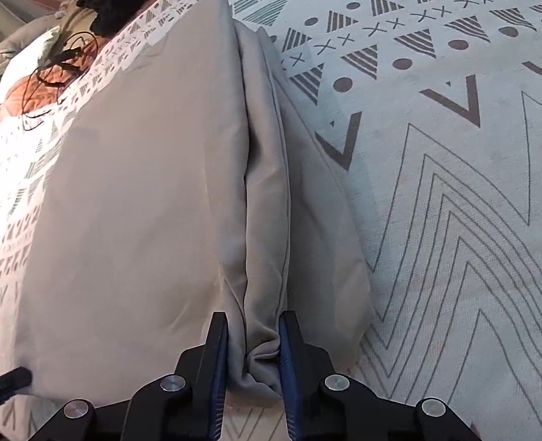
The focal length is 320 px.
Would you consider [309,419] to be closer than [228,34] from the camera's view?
Yes

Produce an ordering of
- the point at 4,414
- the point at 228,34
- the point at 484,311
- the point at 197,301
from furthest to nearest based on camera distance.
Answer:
1. the point at 4,414
2. the point at 228,34
3. the point at 197,301
4. the point at 484,311

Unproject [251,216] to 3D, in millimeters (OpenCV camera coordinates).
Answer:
(-8, -2, 130)

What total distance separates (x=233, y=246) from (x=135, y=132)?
0.21m

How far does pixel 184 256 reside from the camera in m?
0.18

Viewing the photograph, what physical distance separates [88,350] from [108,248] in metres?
0.08

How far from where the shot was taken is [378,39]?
8.36 inches

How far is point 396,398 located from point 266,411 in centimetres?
6.4

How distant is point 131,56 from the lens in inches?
21.03

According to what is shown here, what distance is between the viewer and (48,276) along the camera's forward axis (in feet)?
0.85

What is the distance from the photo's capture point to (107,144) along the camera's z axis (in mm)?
296

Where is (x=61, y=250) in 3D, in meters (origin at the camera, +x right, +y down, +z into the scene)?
(-0.206, 0.027, 0.265)

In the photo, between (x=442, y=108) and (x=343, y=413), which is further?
(x=442, y=108)

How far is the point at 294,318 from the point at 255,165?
70 millimetres

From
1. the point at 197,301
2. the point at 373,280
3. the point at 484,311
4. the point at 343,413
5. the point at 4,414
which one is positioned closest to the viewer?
the point at 343,413

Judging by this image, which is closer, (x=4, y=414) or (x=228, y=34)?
(x=228, y=34)

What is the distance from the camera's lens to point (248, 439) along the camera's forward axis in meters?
0.13

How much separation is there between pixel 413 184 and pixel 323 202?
49 millimetres

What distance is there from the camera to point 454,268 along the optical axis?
0.13 meters

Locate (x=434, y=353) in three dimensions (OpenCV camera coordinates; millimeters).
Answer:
(72, 56, 116)

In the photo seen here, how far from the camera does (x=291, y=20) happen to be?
0.944 feet

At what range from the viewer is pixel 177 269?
18.3cm

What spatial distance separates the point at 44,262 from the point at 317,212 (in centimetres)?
29.0
